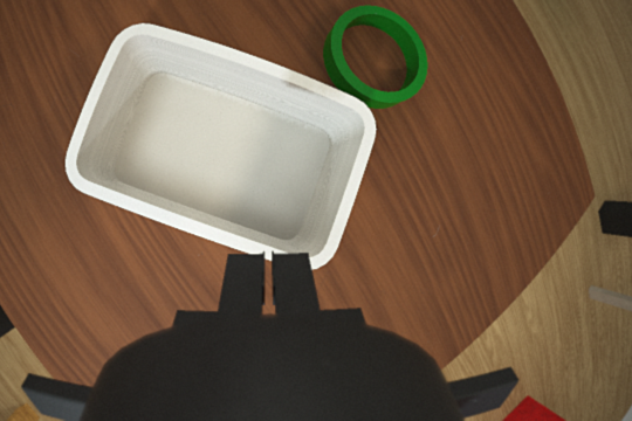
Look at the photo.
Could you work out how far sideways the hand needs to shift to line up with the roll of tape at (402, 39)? Right 0.128 meters.
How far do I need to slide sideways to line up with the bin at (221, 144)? Left 0.037 meters.
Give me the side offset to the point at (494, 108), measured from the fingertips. Right 0.252 meters.
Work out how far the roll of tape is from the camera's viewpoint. About 0.275 meters.
